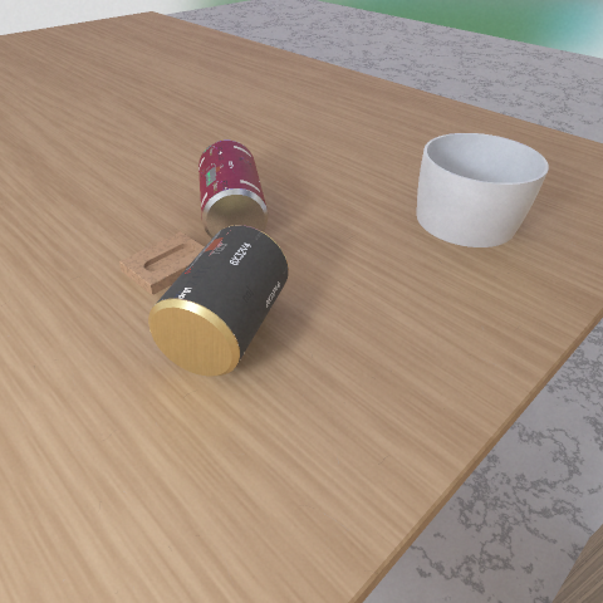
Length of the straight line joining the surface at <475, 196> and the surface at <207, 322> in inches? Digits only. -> 11.8
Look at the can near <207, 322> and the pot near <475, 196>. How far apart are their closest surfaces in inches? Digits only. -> 7.5
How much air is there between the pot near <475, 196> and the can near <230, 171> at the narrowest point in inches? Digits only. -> 6.6
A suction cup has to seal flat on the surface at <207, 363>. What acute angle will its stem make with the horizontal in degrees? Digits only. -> 0
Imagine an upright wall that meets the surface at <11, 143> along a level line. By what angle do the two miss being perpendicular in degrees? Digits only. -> 0
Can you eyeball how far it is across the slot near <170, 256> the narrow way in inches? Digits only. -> 0.8
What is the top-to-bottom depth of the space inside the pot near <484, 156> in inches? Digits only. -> 2.9
